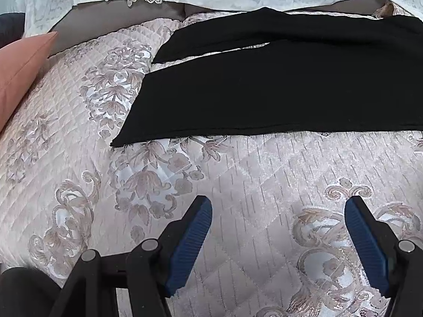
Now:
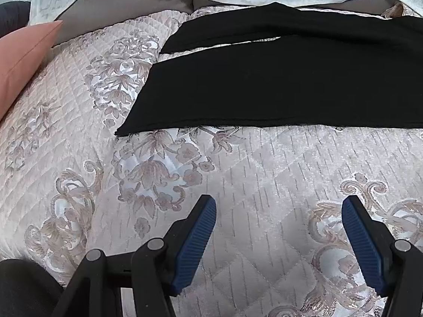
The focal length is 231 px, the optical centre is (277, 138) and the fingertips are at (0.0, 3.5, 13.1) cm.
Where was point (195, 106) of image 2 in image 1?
[187, 115]
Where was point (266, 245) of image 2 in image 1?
[253, 249]
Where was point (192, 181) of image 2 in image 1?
[183, 190]
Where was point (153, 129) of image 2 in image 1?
[146, 140]
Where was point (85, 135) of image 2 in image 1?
[82, 146]
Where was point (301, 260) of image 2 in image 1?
[286, 264]
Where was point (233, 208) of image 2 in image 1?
[222, 215]
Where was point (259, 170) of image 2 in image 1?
[246, 177]
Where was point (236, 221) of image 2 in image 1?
[224, 227]
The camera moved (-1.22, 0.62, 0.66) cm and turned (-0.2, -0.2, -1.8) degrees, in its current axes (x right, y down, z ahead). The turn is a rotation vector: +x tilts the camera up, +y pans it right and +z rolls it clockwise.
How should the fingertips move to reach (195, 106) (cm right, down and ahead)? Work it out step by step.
In image 1: (187, 115)
Lens distortion: small
Corrected for the turn = (187, 115) rotated by (0.2, 0.2, 1.8) degrees = (189, 111)
Shift in x = 189 - 195 = -6 px, too small to triangulate
Depth: about 24.0 cm
Right of the camera: about -8.9 cm
Down from the camera: about -3.5 cm
From the fingertips = (right, down, depth) - fingertips = (-8.9, -3.5, 24.0) - (0.0, 3.5, 13.1) = (-8.9, -7.0, 10.9) cm
Between the fingers? no
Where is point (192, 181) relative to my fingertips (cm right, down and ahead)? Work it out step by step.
In image 1: (183, 190)
Lens distortion: too large to triangulate
Depth: about 18.0 cm
Right of the camera: about -7.0 cm
Down from the camera: about 3.6 cm
From the fingertips = (right, down, depth) - fingertips = (-7.0, 3.6, 18.0) - (0.0, 3.5, 13.1) = (-7.0, 0.1, 4.9) cm
Between the fingers? no
